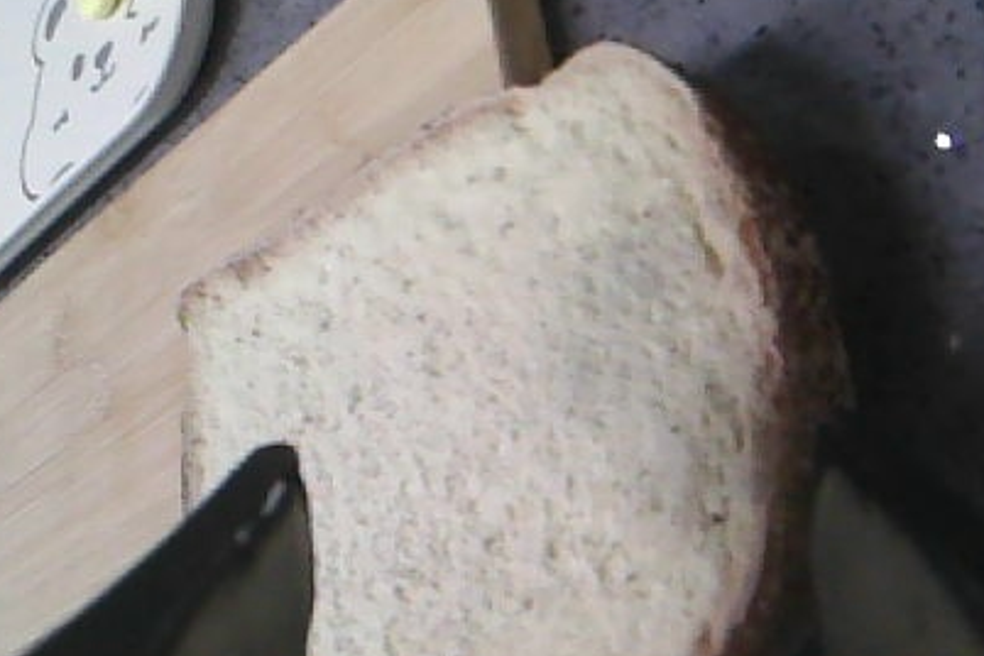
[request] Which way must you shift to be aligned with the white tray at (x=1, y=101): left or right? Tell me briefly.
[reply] Should be left.
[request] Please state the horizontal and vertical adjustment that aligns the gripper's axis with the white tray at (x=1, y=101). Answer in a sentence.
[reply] It's 8.3 inches left and 2.3 inches down in the gripper's frame.
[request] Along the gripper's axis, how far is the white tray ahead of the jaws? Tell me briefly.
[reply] 13.4 inches ahead.
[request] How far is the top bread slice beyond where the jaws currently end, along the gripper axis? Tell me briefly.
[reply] Around 2.4 inches forward.
